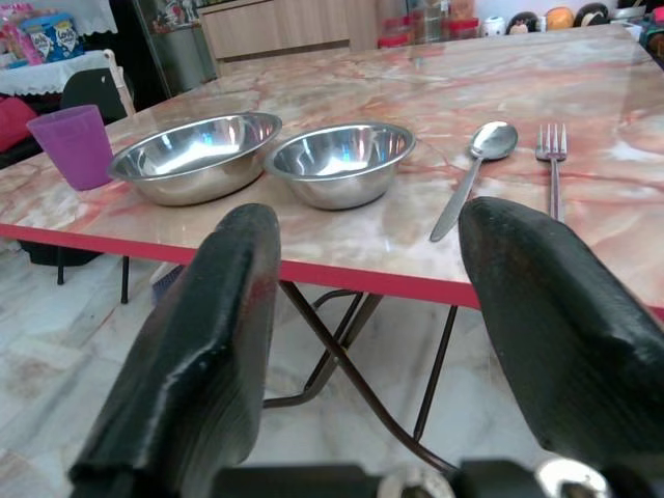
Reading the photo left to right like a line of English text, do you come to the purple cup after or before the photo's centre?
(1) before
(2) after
1
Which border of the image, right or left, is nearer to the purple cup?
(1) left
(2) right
1
